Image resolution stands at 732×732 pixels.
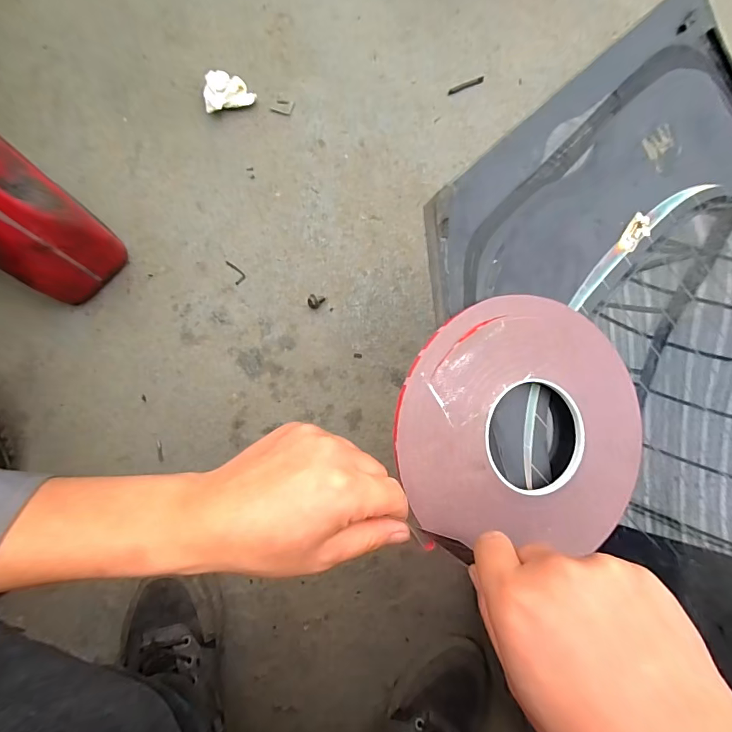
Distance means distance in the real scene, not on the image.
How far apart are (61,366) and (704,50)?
2.419 feet

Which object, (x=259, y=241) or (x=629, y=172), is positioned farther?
(x=259, y=241)

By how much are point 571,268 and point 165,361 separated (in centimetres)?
47.8

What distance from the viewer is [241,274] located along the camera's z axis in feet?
1.76

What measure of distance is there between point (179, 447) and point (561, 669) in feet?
1.55

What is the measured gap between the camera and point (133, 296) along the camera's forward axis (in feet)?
1.71

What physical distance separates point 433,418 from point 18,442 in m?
0.52

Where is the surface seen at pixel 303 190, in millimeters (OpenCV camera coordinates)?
(-89, -252, 561)

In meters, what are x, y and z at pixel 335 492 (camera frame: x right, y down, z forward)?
(-0.016, 0.065, 0.201)

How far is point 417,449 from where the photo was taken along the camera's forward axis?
0.841 ft

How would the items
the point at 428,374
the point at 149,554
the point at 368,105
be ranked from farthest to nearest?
the point at 368,105, the point at 428,374, the point at 149,554

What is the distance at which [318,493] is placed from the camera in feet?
0.66

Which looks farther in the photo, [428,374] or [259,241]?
[259,241]

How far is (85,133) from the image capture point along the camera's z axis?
0.54 m

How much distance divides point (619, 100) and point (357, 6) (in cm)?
51.2

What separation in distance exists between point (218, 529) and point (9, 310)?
0.51 metres

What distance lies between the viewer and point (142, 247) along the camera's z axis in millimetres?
529

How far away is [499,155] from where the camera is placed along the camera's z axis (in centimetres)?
27.7

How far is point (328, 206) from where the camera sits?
0.56 m

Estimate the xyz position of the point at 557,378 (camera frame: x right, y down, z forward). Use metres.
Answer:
(0.138, 0.009, 0.283)

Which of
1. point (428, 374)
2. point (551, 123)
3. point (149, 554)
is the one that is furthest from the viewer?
point (551, 123)

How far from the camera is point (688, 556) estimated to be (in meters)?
0.31

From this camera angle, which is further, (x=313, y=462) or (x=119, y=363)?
(x=119, y=363)
